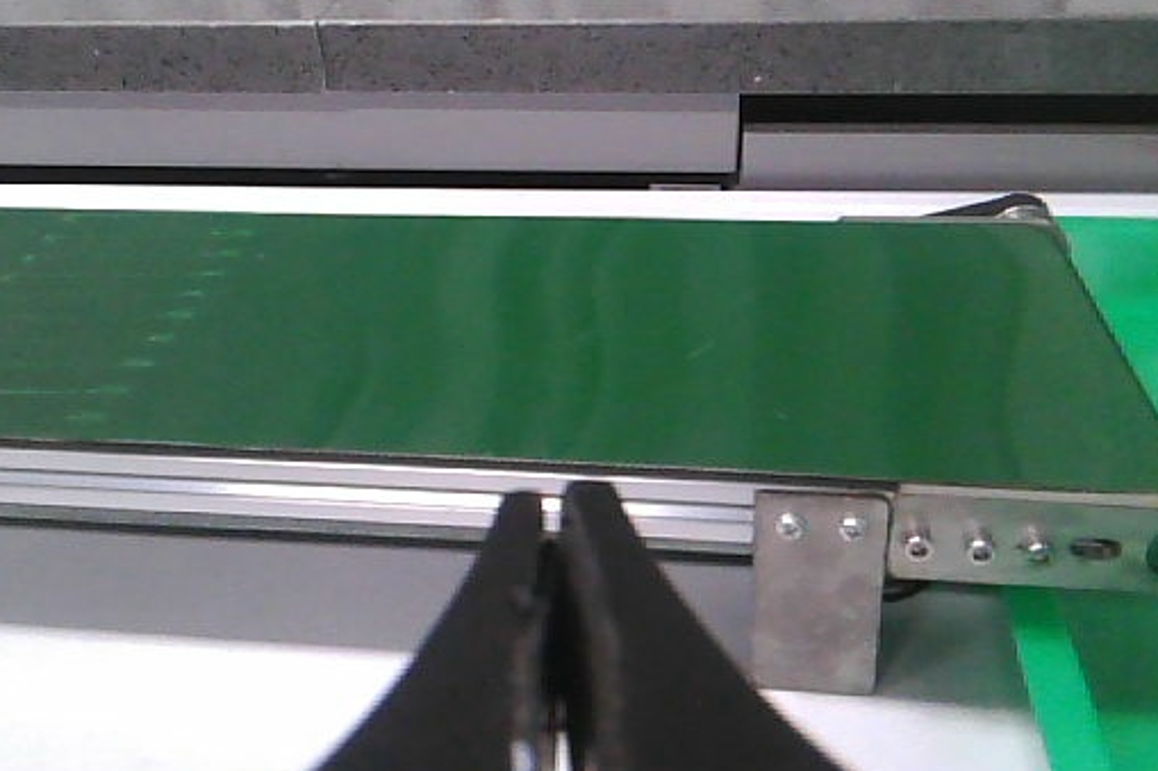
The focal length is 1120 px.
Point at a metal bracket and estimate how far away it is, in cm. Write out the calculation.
Pixel: (820, 542)
Endpoints: (755, 586), (880, 595)
Span in the image = √((880 - 755)² + (595 - 586)²) = 125 px
True span ≈ 3.2 cm
Depth = focal length · true span / span in the image = 1120 · 3.2 / 125 = 28.7 cm
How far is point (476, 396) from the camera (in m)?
0.330
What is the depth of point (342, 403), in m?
0.330
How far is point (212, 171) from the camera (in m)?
0.651
